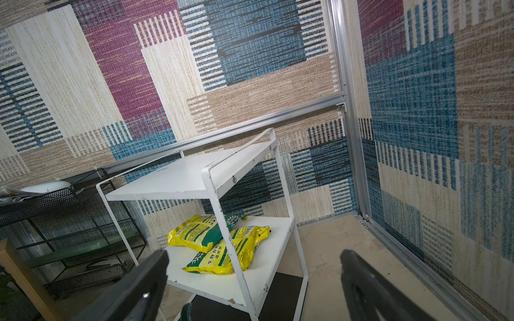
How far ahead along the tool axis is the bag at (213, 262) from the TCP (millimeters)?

155 mm in the pointing direction.

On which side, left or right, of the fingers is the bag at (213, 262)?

Left, as far as I can tell.

